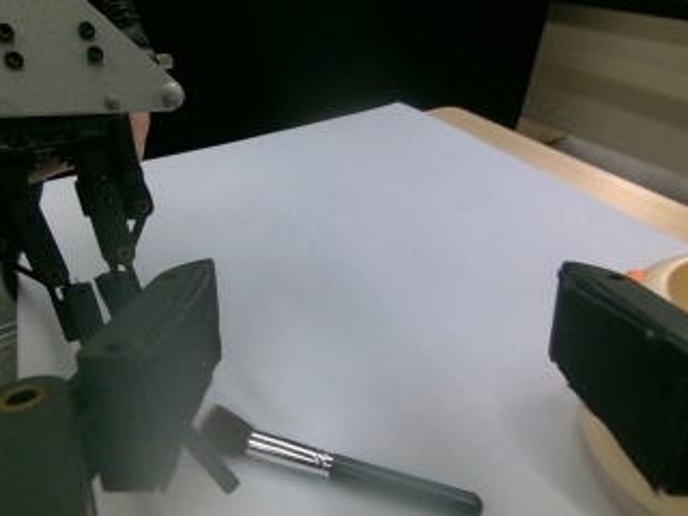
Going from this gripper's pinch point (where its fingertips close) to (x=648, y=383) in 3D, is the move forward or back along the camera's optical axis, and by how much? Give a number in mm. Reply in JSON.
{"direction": "back", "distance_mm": 41}

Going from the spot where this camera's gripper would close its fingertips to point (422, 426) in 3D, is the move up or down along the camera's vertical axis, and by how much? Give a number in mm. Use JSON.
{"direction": "down", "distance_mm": 88}

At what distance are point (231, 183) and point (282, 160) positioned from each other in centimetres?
7.2

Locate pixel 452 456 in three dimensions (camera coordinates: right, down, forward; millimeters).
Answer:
(57, 105, 246)

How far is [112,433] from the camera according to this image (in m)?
0.065

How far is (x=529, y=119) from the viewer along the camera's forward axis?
1724 mm

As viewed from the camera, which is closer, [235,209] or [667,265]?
[667,265]

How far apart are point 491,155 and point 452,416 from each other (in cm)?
35.3

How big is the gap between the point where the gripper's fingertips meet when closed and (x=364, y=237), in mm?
298

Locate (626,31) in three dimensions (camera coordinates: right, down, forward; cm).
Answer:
(82.8, -66.5, 135.5)

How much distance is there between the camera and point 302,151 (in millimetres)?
554

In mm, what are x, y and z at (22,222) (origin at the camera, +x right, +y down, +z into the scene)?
(-122, -14, 176)

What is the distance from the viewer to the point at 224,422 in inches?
9.76

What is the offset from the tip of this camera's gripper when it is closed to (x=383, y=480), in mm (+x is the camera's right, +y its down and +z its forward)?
(11, 103, 116)

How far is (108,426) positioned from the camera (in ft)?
0.212

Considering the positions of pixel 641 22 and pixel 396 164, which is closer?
pixel 396 164

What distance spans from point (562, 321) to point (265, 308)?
0.878 ft

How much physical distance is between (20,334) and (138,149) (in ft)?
0.669

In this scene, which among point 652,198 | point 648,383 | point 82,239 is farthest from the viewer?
point 652,198

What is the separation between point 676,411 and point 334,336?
259 millimetres

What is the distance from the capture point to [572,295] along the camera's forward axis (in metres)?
0.090

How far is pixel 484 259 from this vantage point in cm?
38.2

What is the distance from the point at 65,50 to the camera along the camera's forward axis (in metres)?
0.140

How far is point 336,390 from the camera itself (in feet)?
0.926

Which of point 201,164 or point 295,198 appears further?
point 201,164

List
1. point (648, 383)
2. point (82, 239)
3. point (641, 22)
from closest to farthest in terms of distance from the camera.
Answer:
point (648, 383), point (82, 239), point (641, 22)

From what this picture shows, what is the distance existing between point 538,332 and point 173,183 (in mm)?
386
